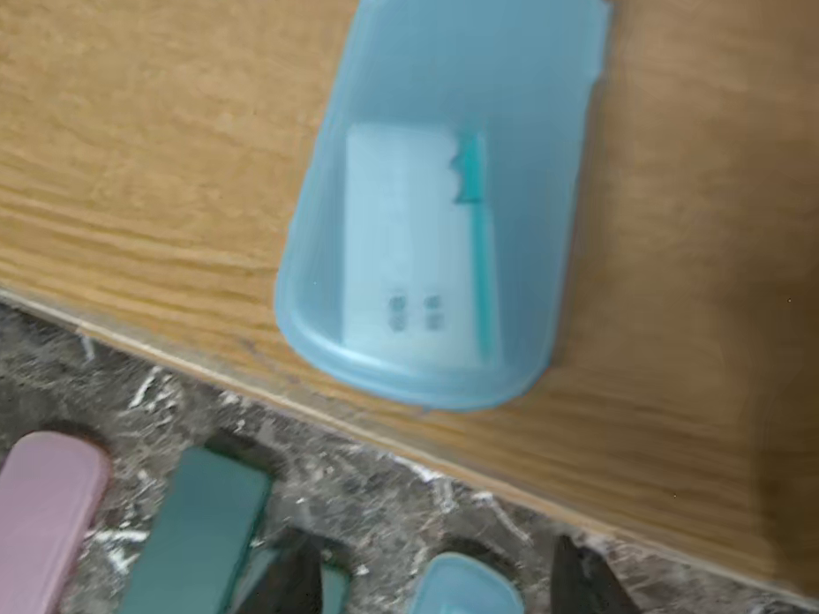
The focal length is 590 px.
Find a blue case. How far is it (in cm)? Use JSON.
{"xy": [422, 274], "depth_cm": 15.6}
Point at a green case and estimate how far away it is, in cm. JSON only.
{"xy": [186, 568], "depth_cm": 42.3}
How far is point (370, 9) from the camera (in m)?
0.182
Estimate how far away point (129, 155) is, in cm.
19.3
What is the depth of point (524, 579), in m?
0.434
